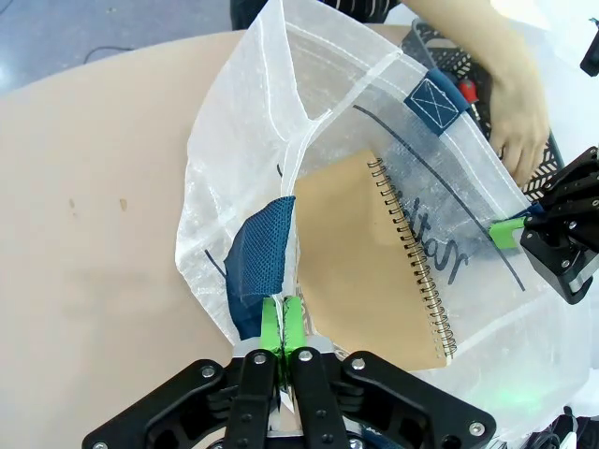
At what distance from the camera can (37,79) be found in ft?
3.51

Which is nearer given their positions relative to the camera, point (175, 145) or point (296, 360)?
point (296, 360)

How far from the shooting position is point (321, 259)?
9.48 inches

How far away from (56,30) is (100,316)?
172.9cm

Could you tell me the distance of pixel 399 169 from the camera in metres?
0.20

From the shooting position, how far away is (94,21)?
117.9cm

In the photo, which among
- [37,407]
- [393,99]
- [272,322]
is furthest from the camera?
[37,407]

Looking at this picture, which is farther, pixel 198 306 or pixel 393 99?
pixel 198 306

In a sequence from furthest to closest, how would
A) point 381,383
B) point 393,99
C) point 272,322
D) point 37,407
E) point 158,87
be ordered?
point 158,87, point 37,407, point 393,99, point 272,322, point 381,383

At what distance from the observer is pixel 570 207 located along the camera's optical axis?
0.433 ft

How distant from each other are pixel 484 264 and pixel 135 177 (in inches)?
13.13

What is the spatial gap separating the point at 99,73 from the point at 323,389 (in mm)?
418

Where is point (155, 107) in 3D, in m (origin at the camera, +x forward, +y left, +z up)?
(0.339, 0.171, 0.154)

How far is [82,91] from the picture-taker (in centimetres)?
31.0

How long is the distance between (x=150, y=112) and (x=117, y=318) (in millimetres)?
226

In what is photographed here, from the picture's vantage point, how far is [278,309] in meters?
0.14

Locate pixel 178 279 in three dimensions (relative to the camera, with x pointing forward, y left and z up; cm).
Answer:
(32.6, 13.0, -3.8)

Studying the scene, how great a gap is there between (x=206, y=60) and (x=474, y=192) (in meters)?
0.35

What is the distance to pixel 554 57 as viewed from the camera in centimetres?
75.1

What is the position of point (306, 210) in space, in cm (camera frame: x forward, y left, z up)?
(23.2, 0.0, 2.2)

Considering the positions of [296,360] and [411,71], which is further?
[411,71]

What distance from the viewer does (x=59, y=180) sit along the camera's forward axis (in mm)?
294

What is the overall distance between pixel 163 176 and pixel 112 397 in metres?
0.24
